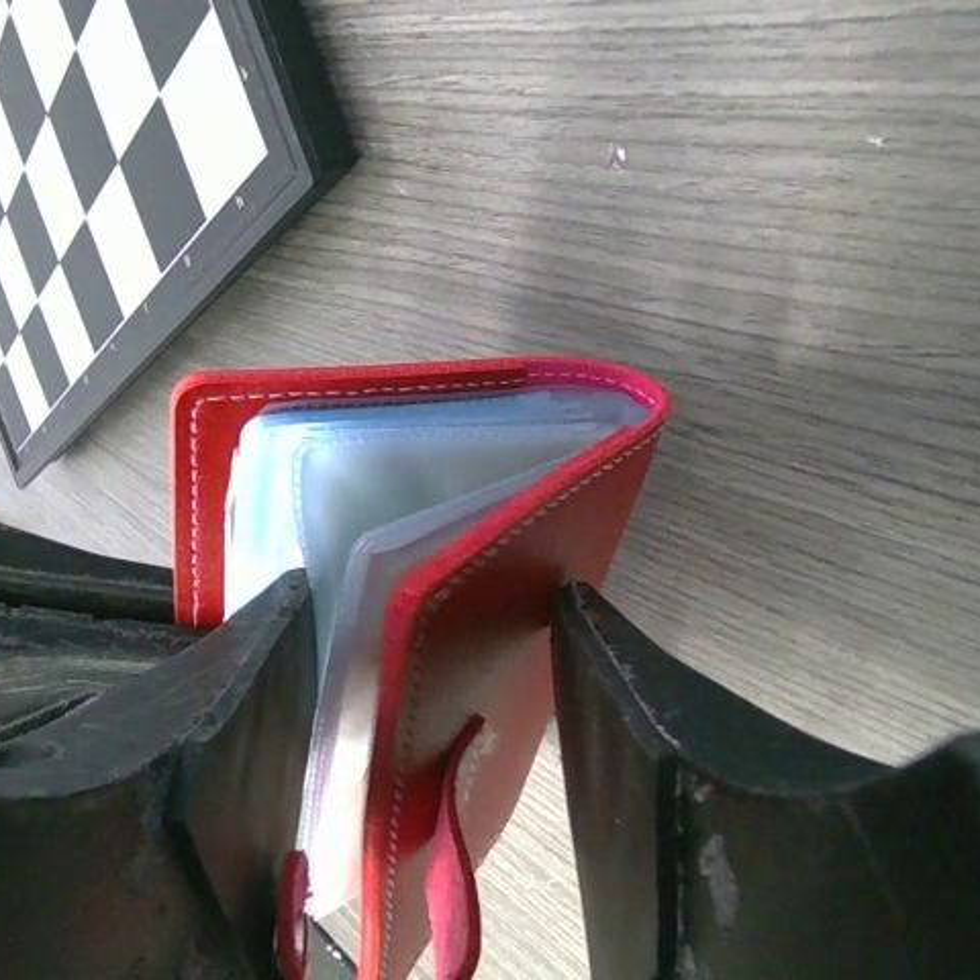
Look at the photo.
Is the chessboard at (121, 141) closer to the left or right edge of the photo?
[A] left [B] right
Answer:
[A] left
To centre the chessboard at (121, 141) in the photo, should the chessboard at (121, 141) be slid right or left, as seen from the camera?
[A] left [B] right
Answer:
[B] right
